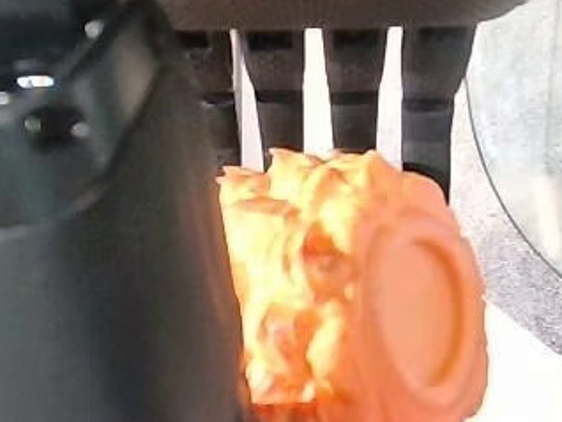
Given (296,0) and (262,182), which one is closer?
(296,0)

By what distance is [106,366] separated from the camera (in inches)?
2.50

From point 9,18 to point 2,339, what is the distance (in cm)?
3.4

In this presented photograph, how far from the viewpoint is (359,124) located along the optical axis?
0.474 ft

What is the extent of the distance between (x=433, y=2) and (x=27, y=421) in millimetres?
74

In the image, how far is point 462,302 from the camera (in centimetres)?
11.7

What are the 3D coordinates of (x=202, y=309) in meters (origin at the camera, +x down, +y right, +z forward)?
(0.013, -0.010, 0.071)

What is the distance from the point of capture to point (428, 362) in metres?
0.109

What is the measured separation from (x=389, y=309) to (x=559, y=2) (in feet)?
1.494

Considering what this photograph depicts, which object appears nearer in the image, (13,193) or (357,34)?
(13,193)

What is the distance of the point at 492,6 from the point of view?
0.071m

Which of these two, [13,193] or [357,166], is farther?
[357,166]

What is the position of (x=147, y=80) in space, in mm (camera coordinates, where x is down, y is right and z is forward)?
(-14, -15, 58)

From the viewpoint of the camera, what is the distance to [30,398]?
63mm

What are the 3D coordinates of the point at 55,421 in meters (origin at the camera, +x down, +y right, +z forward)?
(0.024, -0.026, 0.064)

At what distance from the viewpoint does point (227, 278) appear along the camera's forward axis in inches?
3.00

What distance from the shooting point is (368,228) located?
10.0 cm

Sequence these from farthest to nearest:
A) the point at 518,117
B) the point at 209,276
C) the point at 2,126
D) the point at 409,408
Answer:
the point at 518,117, the point at 409,408, the point at 209,276, the point at 2,126

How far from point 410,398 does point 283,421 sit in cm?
2.6

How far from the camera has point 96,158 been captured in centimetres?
5.6

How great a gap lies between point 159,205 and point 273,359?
0.140ft

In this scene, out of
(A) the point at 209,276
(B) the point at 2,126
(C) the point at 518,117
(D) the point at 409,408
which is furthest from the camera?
(C) the point at 518,117

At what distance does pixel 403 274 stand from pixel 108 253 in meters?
0.064
